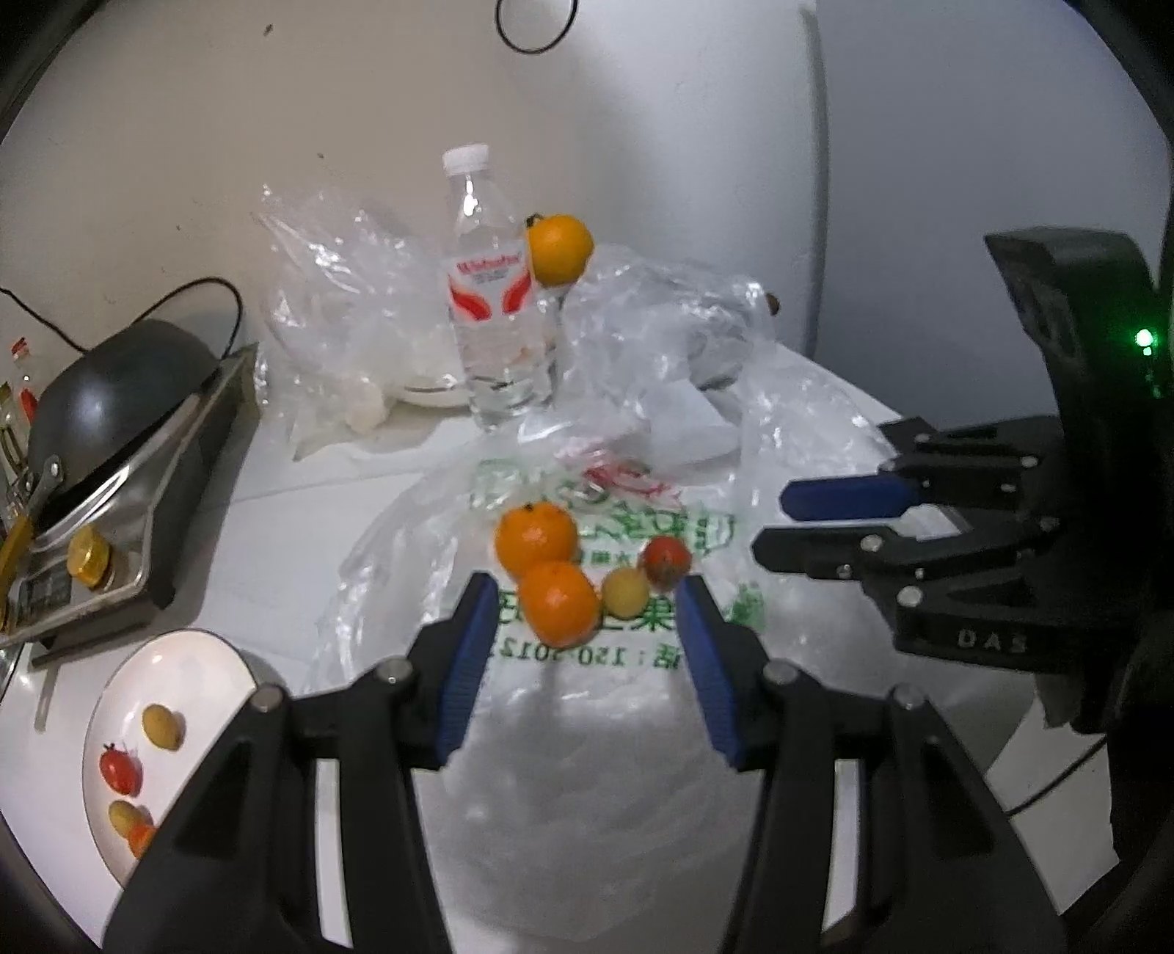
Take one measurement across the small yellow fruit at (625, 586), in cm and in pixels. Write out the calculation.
Physical span: about 2.7 cm
Endpoints: (625, 566), (625, 620)
Apparent span = 620 - 566 = 54 px
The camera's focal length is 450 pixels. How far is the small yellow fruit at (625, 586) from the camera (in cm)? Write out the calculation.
Depth = focal length * physical span / apparent span = 450 * 2.7 / 54 = 22.5 cm
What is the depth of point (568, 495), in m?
0.265
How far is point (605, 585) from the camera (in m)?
0.215
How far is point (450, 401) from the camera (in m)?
0.382
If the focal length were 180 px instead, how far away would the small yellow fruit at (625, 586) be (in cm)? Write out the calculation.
Depth = focal length * physical span / apparent span = 180 * 2.7 / 54 = 9.0 cm
